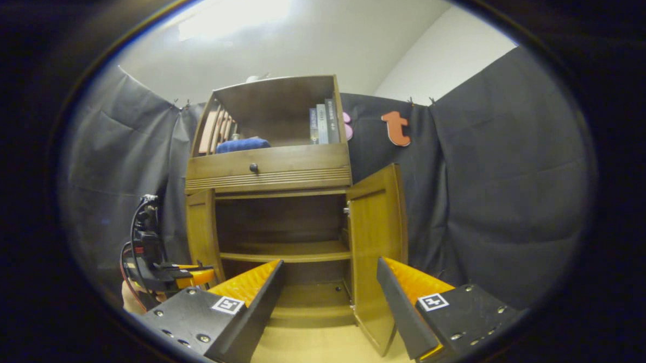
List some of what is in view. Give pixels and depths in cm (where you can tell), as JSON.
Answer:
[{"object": "shelf", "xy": [285, 255], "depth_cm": 51.0}, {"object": "wooden shoe cabinet", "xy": [269, 173], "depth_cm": 48.3}, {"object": "light wooden floor", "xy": [318, 358]}, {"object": "blue cloth", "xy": [242, 145], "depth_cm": 52.6}]

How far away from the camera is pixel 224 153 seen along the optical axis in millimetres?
486

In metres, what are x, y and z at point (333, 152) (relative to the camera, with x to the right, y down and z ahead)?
(0.032, -0.098, 0.515)

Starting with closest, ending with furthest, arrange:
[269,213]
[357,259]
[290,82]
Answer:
[357,259] → [290,82] → [269,213]

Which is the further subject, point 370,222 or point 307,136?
point 307,136

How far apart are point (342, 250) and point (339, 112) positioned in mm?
564

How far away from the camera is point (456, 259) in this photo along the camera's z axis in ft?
2.503

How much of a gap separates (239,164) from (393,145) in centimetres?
87.7

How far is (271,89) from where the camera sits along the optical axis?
0.710m

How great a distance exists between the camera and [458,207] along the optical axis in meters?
0.827

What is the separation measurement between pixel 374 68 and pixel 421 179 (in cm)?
203.7

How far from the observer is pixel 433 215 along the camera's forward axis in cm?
90.3

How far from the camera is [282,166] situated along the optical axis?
491 mm

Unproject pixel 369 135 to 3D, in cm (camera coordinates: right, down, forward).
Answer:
(27.5, -31.3, 98.8)

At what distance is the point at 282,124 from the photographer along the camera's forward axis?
3.137 ft

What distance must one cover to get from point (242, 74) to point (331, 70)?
117.7cm

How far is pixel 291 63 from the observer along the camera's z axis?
5.557ft

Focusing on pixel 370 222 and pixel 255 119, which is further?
pixel 255 119
